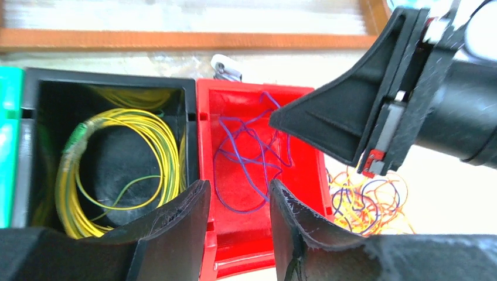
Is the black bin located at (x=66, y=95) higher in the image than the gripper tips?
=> Yes
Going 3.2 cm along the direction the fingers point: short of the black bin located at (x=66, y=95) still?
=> Yes
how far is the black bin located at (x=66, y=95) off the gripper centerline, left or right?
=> Left by 137 mm
